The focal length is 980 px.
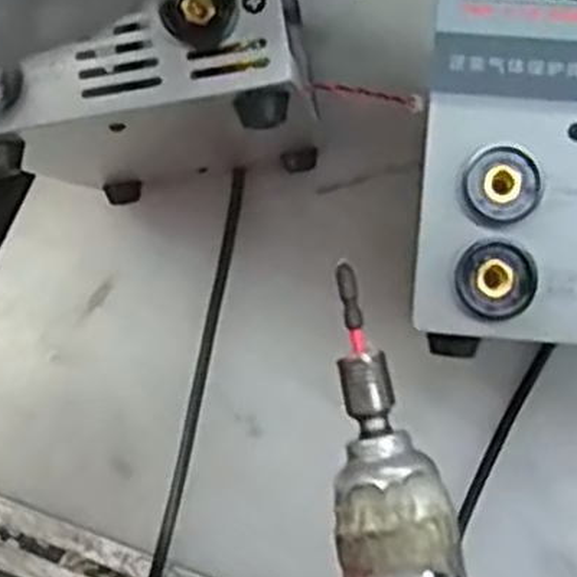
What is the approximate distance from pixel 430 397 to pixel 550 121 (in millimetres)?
300

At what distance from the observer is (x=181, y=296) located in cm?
66.2

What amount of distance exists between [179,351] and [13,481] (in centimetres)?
13.0

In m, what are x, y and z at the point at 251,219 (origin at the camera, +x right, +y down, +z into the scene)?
(-0.025, -0.047, 0.666)

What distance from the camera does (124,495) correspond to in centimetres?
63.4

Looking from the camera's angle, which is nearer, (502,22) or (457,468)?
(502,22)

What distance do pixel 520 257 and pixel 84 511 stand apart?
37.5cm

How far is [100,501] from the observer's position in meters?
0.636

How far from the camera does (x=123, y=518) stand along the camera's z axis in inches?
24.77

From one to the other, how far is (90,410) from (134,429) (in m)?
0.033

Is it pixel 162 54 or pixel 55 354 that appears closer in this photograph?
pixel 162 54

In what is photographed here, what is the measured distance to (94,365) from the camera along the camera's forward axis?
66.0 cm

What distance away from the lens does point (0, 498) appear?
642 millimetres

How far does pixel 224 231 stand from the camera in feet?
2.171

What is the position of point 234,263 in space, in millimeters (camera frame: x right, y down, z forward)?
(-36, -17, 657)

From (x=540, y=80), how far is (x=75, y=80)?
18.8 cm

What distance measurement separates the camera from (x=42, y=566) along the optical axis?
0.631 meters

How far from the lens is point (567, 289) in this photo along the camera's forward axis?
0.369 m

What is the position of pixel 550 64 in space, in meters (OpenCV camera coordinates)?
(0.105, -0.090, 0.381)

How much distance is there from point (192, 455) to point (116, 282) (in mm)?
127
